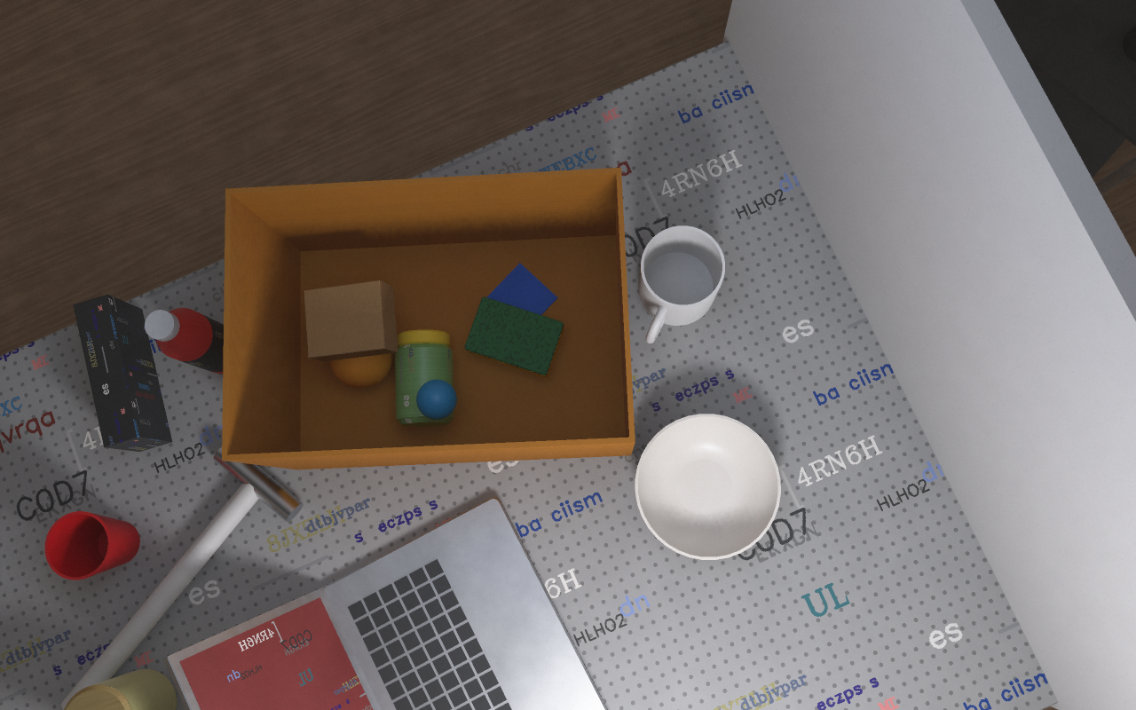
- I'd like the distance from the camera to the ball at pixel (437, 399).
A) 580 mm B) 1035 mm
- B) 1035 mm
- Checking: how far is the bowl at pixel (707, 486) from my camera right now?
A) 548 mm B) 271 mm C) 1108 mm D) 134 mm
- C) 1108 mm
- camera to the surface at (809, 677) distance pls
A) 1076 mm B) 358 mm C) 621 mm
- A) 1076 mm
- am i right that the sponge at pixel (515, 337) is further from camera than the surface at (606, 179)
A) Yes B) No
- A) Yes
- Please verify whether the lens is less than 580 mm from the surface at (676, 528).
A) Yes B) No
- B) No
- How far does the box at pixel (351, 321) lie from the point of view of this shot?
A) 618 mm B) 1041 mm
- B) 1041 mm
